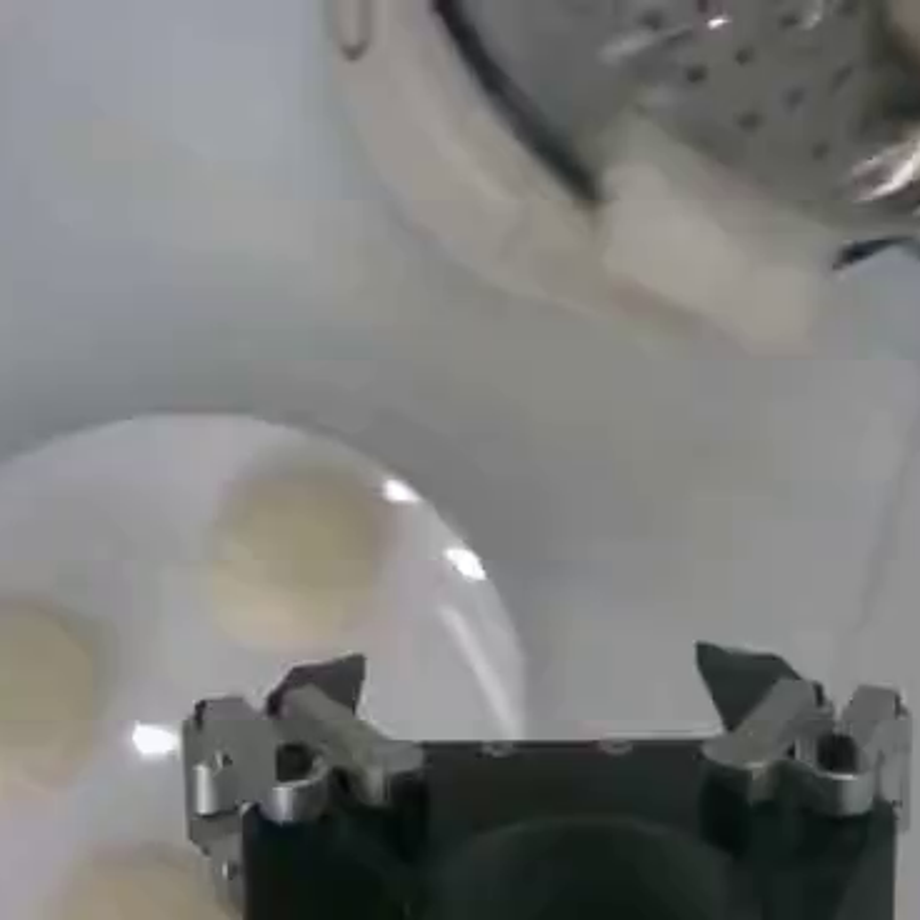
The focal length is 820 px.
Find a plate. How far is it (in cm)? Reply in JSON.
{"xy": [78, 528], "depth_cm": 34.6}
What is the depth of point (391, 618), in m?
0.398
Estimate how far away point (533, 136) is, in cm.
26.8
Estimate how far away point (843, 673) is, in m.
0.510
